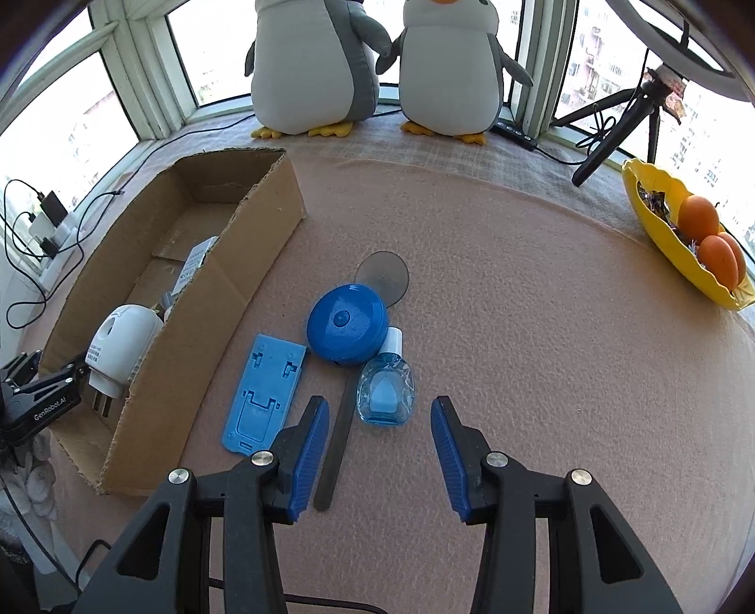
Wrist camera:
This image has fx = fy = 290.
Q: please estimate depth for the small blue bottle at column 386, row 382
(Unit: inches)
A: Estimated at 6.0 in.
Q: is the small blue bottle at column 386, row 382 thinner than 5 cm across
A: Yep
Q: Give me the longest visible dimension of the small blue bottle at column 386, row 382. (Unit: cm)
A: It measures roughly 4.8 cm.
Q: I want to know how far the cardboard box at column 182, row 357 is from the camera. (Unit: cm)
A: About 13.6 cm from the camera.
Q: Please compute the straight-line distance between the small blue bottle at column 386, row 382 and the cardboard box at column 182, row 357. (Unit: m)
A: About 0.116 m, straight-line.
